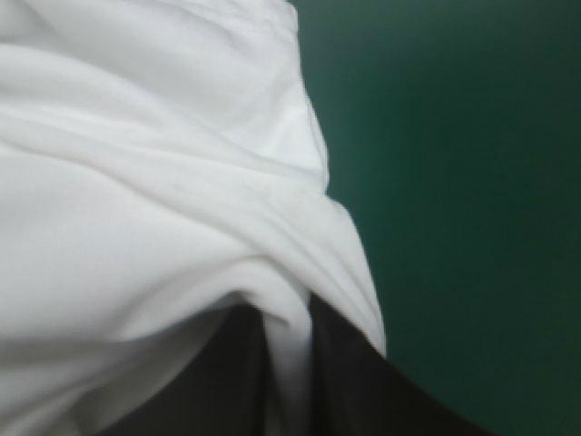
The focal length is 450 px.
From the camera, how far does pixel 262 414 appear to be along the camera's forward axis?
0.090m

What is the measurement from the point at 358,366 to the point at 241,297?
35 millimetres

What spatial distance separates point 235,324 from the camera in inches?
3.63

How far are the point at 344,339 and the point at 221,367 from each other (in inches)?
0.95

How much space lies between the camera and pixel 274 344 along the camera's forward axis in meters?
0.097

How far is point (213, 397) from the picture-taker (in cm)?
6.8

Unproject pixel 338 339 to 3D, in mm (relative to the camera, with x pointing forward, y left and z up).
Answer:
(87, -10, -28)

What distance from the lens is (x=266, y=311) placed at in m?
0.098

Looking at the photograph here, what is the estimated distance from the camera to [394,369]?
7.7 centimetres

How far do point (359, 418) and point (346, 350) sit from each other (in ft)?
0.070

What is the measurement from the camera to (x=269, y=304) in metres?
0.098

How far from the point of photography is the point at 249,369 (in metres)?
0.077

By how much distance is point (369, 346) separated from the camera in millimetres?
85

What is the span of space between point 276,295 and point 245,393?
3.2 centimetres

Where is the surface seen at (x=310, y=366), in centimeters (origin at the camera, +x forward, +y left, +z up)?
(9.6, -0.5, -3.6)

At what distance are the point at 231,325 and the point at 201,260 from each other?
1.9 centimetres

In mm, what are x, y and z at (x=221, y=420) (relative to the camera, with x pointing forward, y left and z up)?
(61, 9, -30)
